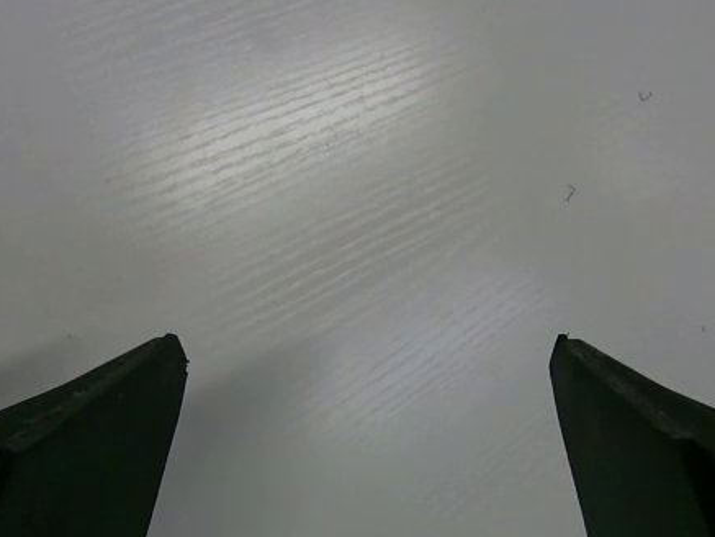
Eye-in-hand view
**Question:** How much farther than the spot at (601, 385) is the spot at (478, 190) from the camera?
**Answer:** approximately 14.5 centimeters

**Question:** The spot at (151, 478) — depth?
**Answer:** approximately 13.3 centimeters

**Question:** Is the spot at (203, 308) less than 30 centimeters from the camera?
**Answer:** yep

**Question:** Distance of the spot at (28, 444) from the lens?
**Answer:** approximately 8.9 centimeters

